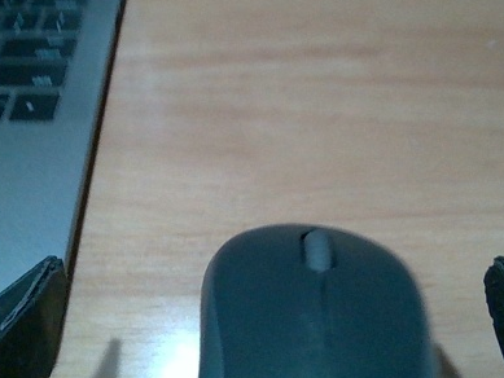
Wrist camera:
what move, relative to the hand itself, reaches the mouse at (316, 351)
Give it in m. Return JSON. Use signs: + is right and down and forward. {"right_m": 0.010, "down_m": 0.016, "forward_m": -0.004}
